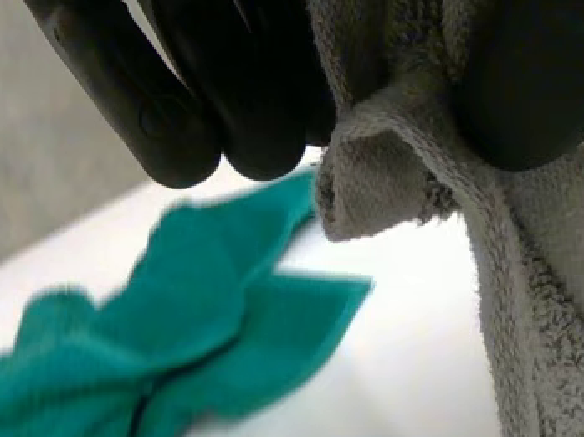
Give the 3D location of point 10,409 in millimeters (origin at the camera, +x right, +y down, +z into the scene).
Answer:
(-132, 89, 322)

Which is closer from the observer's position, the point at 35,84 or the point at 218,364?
the point at 218,364

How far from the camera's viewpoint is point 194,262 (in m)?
0.408

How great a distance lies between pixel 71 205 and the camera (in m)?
0.665

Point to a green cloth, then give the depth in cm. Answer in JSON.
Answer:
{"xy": [52, 434], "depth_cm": 31.7}

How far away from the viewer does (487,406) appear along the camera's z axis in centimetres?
30.8

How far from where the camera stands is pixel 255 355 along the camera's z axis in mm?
361

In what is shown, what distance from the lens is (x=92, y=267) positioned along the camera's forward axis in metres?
0.583

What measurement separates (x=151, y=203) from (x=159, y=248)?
226 millimetres

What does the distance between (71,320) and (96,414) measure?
4.95 inches

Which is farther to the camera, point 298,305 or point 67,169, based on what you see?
point 67,169

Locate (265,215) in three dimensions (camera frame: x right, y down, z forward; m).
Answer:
(-0.018, -0.003, 0.453)

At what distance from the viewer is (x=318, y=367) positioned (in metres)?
0.351

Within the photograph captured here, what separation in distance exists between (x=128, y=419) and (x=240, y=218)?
0.542 ft

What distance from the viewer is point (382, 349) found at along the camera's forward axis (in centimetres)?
34.9

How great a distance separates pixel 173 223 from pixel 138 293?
91 millimetres

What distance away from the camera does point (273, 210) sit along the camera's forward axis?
1.483 ft
